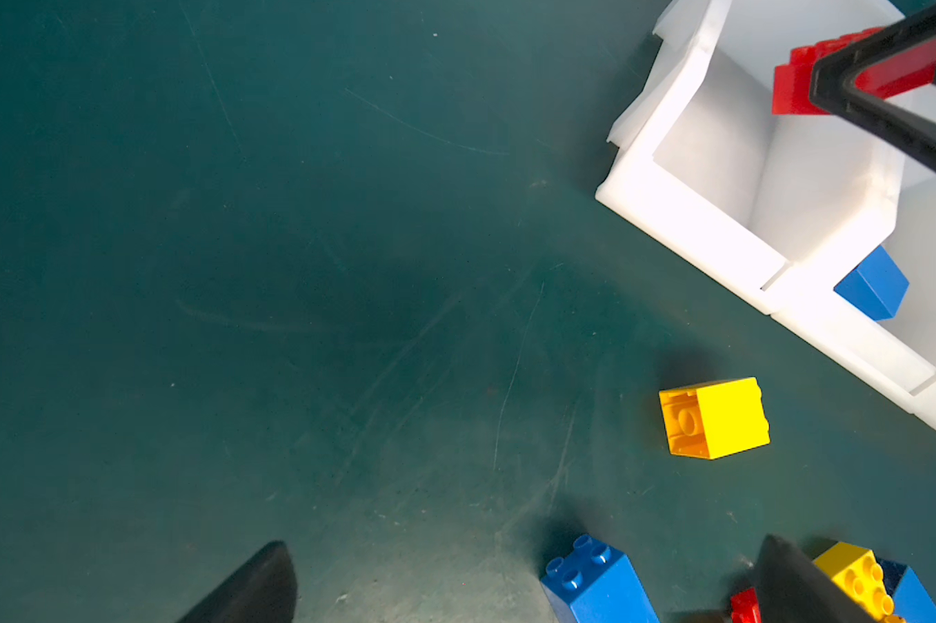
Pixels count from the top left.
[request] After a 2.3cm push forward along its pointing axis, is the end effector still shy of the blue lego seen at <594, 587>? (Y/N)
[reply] Y
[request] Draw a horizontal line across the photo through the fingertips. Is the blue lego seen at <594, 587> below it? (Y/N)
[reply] Y
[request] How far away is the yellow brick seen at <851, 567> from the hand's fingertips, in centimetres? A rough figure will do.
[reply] 25
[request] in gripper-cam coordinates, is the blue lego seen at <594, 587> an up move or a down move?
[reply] down
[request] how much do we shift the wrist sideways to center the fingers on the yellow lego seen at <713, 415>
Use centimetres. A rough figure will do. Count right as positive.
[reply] +9
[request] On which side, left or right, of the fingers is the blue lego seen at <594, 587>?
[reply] right
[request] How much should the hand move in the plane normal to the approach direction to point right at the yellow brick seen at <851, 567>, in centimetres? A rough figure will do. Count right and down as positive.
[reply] +18, +16
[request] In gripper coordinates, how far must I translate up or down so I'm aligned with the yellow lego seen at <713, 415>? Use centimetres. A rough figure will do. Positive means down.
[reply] +7
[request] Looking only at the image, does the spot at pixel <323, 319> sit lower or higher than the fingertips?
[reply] higher
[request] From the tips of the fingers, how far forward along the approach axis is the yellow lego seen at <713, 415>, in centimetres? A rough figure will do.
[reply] 11
